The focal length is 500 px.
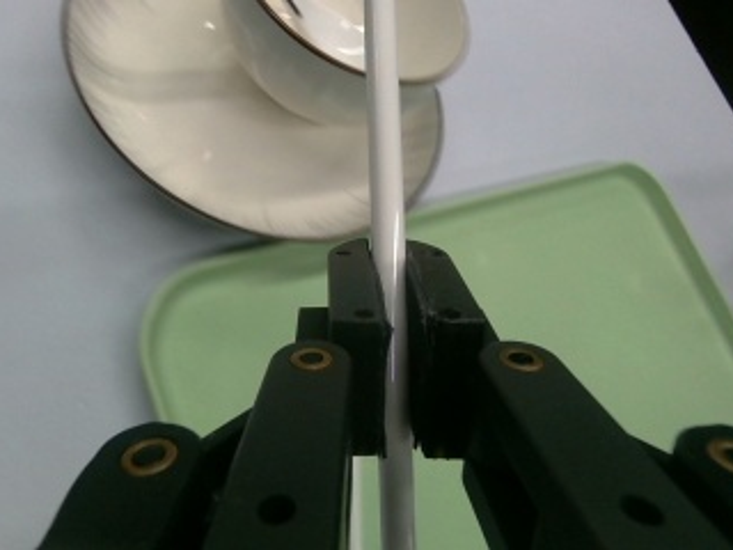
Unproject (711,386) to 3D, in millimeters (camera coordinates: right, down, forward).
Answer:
(229, 74, 345)

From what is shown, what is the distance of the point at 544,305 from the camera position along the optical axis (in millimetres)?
298

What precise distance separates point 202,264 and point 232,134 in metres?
0.07

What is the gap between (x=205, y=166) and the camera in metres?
0.22

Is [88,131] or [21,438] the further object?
[88,131]

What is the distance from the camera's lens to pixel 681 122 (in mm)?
453

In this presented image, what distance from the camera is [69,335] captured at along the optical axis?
18.1 centimetres

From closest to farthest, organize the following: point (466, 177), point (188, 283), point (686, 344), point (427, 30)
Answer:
point (188, 283) < point (427, 30) < point (466, 177) < point (686, 344)

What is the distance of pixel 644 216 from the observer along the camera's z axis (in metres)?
0.38

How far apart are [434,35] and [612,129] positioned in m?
0.24

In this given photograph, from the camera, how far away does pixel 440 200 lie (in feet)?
0.96

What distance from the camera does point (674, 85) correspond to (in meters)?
0.47

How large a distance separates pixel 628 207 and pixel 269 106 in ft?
0.89

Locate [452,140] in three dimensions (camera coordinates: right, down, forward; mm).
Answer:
(53, -84, 316)

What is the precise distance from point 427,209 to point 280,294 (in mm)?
95

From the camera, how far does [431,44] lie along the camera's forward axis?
0.23 m

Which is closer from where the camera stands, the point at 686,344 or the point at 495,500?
the point at 495,500

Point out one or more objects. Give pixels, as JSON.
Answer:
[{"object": "white chopstick", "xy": [388, 207]}]
